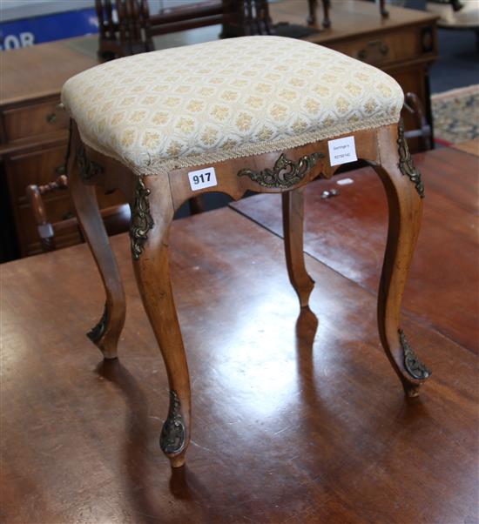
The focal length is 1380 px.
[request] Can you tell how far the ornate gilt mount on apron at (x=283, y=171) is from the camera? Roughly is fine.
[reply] The camera is 184 cm from the ornate gilt mount on apron at (x=283, y=171).
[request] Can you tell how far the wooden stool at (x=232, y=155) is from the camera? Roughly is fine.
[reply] The camera is 180 cm from the wooden stool at (x=232, y=155).
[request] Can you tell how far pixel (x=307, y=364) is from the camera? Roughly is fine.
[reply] The camera is 211 cm from pixel (x=307, y=364).
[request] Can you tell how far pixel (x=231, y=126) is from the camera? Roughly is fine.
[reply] The camera is 178 cm from pixel (x=231, y=126).
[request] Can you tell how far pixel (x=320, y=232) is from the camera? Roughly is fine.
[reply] The camera is 253 cm from pixel (x=320, y=232).
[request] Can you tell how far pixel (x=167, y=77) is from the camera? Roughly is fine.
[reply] The camera is 187 cm from pixel (x=167, y=77).
